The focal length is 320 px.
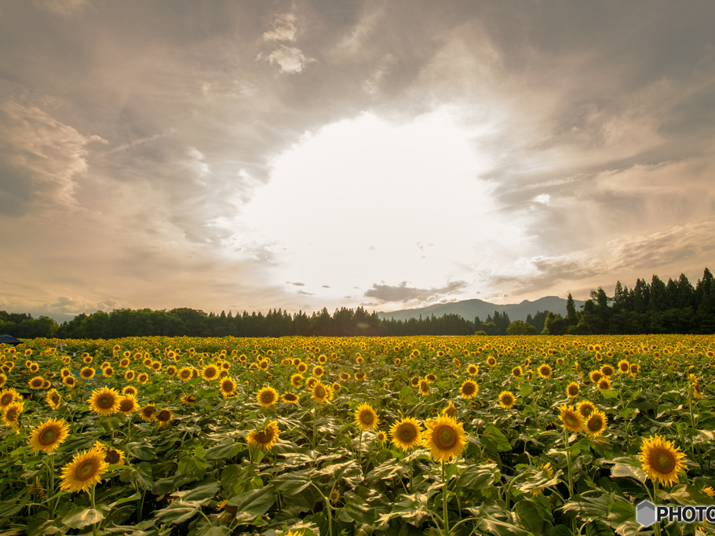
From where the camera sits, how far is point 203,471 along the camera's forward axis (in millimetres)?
3336

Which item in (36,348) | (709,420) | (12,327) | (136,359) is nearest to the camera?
(709,420)

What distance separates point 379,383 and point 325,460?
182 inches

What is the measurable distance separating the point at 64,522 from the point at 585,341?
20138mm

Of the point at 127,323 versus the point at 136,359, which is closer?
the point at 136,359

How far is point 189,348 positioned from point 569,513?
16647mm

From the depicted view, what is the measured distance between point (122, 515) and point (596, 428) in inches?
182

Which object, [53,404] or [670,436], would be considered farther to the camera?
[53,404]

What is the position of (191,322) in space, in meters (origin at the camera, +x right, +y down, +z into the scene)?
(-37.14, 12.43, 74.14)

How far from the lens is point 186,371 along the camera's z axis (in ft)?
21.1

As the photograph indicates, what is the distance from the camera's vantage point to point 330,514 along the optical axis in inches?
93.2

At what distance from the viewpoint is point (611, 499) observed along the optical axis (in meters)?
2.19

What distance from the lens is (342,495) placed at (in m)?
2.93

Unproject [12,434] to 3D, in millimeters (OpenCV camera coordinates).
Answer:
(-4026, 1962, 3956)

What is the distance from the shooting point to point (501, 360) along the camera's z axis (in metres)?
10.3

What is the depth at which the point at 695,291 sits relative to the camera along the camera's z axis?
6913cm

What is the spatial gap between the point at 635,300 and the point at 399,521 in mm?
99918

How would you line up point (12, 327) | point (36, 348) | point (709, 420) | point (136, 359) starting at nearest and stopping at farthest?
point (709, 420) → point (136, 359) → point (36, 348) → point (12, 327)

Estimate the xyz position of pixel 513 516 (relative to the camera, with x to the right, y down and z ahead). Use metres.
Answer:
(1.10, 1.75, 2.18)

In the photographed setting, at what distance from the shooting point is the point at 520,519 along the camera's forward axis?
2300 millimetres

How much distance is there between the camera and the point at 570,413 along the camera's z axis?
314 centimetres

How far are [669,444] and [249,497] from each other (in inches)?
125
